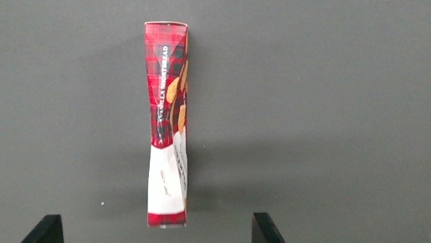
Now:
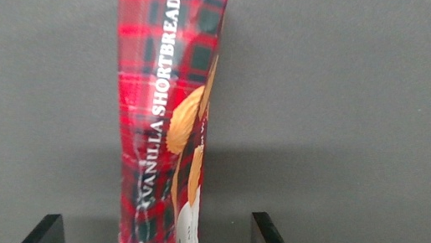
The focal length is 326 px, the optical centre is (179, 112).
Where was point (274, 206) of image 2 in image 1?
[226, 136]
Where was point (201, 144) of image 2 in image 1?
[184, 104]
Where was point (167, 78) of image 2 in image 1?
[164, 75]
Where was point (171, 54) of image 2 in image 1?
[165, 67]
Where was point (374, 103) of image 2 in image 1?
[274, 77]
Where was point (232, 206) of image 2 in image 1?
[203, 137]
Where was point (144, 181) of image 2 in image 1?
[158, 114]
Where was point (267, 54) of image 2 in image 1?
[215, 55]
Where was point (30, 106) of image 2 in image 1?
[93, 91]
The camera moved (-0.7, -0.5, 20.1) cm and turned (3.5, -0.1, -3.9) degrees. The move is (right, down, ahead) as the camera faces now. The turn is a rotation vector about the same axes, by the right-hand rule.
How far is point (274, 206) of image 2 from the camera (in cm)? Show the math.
Same point in image 1: (226, 136)
Lens distortion: small
Corrected for the turn = (226, 136) rotated by (-3.5, 0.1, 3.9) degrees = (224, 159)
Disparity in x = 224 - 274 = -50 px
Pixels from centre = 224 - 179 = 45 px
Depth = (focal length * move right - pixels from centre * move ahead) / disparity = (326 * (-0.7) - 45 * 20.1) / (-50) = (-228.2 - 904.5) / (-50) = -1132.7 / (-50) = 22.7 cm
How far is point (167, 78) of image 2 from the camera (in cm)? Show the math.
Same point in image 1: (164, 75)
Lens distortion: small
Corrected for the turn = (164, 75) rotated by (-3.5, 0.1, 3.9) degrees = (167, 94)
Disparity in y = 94 - 78 = 16 px
Pixels from centre = 94 - 112 = -18 px
Depth = (focal length * move down - pixels from centre * move ahead) / disparity = (326 * (-0.5) - (-18) * 20.1) / 16 = (-163 - (-361.8)) / 16 = 198.8 / 16 = 12.4 cm
